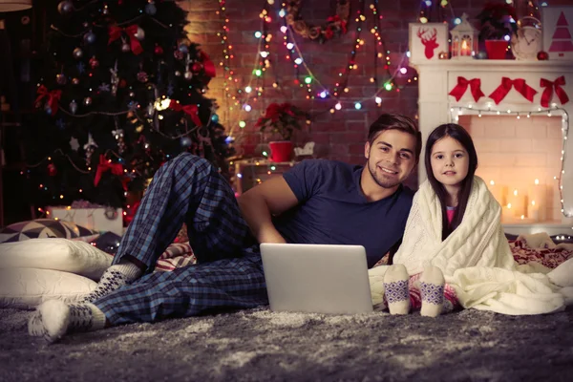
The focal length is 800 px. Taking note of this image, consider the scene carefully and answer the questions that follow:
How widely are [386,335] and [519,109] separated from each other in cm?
346

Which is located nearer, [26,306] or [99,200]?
[26,306]

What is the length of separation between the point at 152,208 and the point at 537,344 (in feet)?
3.66

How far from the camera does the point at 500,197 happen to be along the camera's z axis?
17.1 ft

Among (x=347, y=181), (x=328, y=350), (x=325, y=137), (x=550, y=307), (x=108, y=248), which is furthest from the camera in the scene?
(x=325, y=137)

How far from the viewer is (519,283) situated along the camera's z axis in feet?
7.77

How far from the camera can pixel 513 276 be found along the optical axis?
2.40m

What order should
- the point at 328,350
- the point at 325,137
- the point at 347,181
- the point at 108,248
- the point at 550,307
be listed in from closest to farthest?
the point at 328,350 < the point at 550,307 < the point at 347,181 < the point at 108,248 < the point at 325,137

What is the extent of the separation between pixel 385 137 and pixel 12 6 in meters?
1.86

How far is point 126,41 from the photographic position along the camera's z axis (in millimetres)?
4648

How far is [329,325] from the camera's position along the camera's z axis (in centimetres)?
216

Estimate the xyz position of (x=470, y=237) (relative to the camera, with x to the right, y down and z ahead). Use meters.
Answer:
(0.57, 0.14, 2.47)

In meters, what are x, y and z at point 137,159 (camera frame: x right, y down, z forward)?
(-0.89, -0.19, 4.74)

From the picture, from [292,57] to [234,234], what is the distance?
130 inches

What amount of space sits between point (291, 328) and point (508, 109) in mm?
3434

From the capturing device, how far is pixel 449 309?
230 centimetres

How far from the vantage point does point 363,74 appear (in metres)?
5.60

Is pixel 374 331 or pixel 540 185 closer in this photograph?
pixel 374 331

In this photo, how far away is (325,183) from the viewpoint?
2703 millimetres

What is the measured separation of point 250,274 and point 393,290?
0.45m

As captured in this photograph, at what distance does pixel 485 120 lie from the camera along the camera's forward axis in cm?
534

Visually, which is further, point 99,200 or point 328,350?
point 99,200

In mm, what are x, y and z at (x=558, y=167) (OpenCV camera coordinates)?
(1788, -154, 5234)
